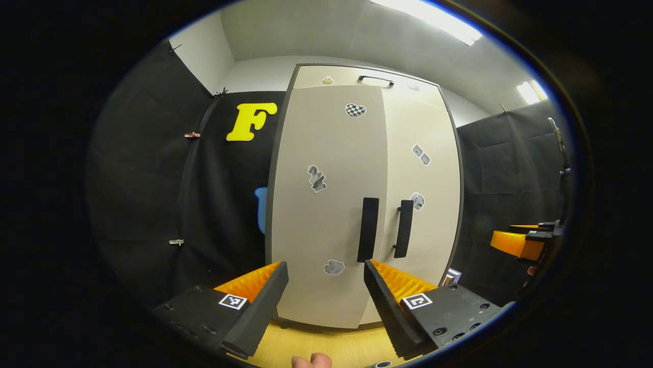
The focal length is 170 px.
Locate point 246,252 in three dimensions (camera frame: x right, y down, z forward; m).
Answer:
(-0.465, 0.436, 0.804)

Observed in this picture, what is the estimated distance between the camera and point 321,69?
421mm

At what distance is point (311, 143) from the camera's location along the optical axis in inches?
14.64

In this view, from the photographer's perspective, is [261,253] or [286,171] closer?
[286,171]

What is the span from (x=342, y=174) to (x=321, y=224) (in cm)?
13.2

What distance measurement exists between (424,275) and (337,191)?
366mm

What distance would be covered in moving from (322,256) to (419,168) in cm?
33.3

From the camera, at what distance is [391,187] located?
358mm

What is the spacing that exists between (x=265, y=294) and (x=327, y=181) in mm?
295

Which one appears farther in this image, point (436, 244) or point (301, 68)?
point (301, 68)

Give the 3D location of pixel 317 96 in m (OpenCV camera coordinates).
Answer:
(-0.022, -0.277, 0.383)

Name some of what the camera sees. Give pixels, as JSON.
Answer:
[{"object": "light wooden tabletop", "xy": [326, 347]}, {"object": "small box", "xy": [451, 277]}]

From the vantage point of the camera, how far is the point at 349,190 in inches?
13.51

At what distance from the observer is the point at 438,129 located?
0.370 metres

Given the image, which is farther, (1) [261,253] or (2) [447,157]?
(1) [261,253]

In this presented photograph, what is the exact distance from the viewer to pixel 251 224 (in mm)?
828

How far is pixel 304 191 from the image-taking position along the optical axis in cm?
36.3

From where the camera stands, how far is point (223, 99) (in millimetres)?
840
